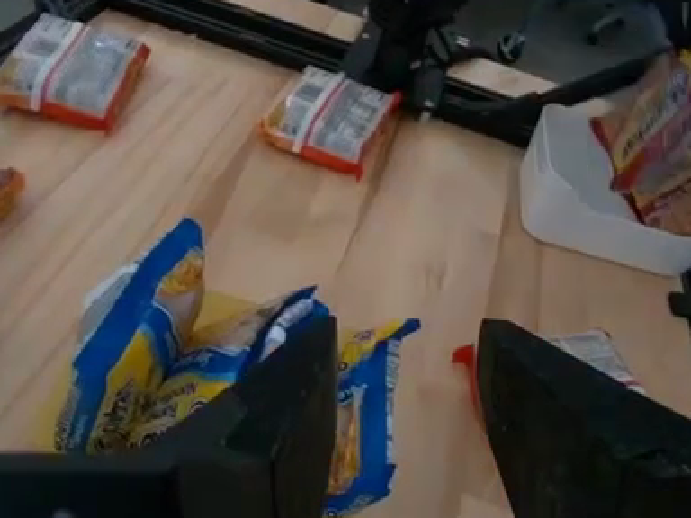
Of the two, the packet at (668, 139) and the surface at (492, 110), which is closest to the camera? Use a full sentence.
Of the two, the packet at (668, 139) and the surface at (492, 110), the one nearest the camera is the packet at (668, 139).
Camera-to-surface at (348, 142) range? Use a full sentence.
Measured from the camera, the surface at (348, 142) is 58.3 centimetres away.
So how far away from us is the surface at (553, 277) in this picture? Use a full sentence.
The estimated depth of the surface at (553, 277) from the camera is 55.9 centimetres.
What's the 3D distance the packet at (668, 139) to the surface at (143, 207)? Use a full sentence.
The packet at (668, 139) and the surface at (143, 207) sit about 48.1 centimetres from each other.
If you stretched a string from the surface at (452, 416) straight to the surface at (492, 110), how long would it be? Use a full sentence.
In the real scene, the surface at (452, 416) and the surface at (492, 110) are separated by 39.3 centimetres, point to point.
